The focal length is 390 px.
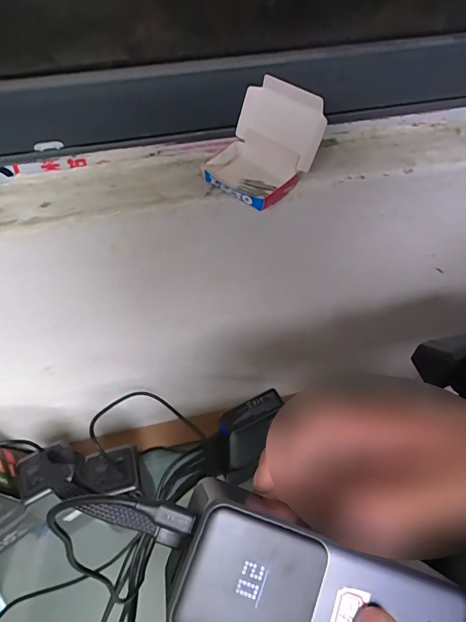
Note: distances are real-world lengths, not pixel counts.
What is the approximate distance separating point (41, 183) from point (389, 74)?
0.333m

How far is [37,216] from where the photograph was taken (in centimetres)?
28.9

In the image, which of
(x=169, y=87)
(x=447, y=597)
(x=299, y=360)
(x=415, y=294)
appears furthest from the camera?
(x=299, y=360)

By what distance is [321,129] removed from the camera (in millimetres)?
289

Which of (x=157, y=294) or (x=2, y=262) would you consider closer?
(x=2, y=262)

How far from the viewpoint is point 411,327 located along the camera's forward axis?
20.03 inches

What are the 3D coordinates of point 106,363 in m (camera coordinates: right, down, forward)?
(-0.135, 0.056, 0.418)

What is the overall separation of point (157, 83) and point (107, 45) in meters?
0.045

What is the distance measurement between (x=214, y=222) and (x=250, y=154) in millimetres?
63

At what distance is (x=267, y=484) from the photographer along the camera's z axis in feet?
0.683

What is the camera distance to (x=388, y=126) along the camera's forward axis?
35.3 centimetres

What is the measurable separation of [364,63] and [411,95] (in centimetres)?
6.0

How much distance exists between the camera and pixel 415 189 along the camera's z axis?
1.105 ft

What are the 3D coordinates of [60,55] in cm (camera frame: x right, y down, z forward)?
(-13.1, -19.3, 29.8)

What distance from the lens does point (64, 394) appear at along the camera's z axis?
1.458ft

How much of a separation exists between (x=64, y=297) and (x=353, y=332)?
333 millimetres

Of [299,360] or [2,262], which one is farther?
[299,360]

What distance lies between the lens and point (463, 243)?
0.410 metres

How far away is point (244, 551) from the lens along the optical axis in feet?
0.536

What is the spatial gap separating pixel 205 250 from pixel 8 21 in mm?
211

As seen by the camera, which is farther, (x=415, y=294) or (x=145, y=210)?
(x=415, y=294)

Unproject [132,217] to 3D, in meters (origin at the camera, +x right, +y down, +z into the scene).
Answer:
(-0.076, -0.070, 0.296)

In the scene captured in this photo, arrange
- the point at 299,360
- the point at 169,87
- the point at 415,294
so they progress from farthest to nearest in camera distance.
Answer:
the point at 299,360
the point at 415,294
the point at 169,87
